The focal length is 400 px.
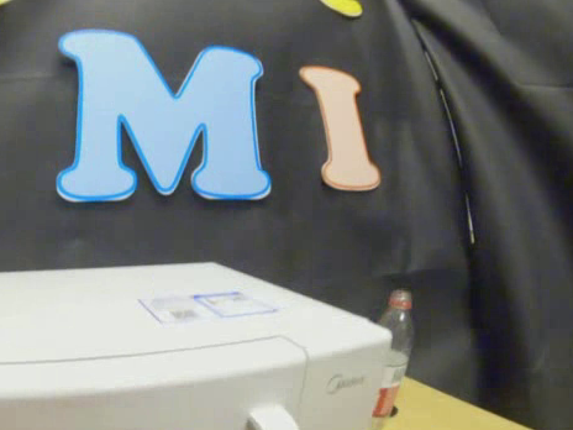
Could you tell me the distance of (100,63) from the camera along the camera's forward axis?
51.4 cm

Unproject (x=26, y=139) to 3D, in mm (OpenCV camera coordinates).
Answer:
(-335, -130, 439)

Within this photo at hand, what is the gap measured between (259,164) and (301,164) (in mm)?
98

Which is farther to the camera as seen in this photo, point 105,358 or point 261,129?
point 261,129

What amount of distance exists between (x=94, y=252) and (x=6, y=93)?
29.2 cm

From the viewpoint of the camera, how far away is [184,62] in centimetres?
61.0

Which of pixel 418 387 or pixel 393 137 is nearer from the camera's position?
pixel 418 387

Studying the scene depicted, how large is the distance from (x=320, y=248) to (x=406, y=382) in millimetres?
342

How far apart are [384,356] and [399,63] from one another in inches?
41.25

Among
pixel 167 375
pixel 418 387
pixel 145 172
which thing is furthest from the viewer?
pixel 418 387

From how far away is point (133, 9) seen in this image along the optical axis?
559 mm

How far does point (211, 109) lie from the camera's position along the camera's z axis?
63.2 cm

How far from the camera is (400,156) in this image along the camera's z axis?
0.953 meters

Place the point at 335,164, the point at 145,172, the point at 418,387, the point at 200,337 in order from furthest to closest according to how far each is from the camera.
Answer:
1. the point at 335,164
2. the point at 418,387
3. the point at 145,172
4. the point at 200,337

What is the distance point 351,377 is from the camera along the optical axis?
8.86 inches

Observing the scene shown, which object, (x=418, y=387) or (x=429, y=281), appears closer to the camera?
(x=418, y=387)

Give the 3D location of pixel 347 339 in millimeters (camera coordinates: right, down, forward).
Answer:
(41, 81, 227)

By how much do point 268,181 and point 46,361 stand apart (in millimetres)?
570

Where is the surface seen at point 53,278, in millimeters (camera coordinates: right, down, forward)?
(-213, 65, 314)

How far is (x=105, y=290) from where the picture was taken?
287mm

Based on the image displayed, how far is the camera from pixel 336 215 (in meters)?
0.781

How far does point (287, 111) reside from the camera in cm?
74.4

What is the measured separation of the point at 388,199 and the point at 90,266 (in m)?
0.657
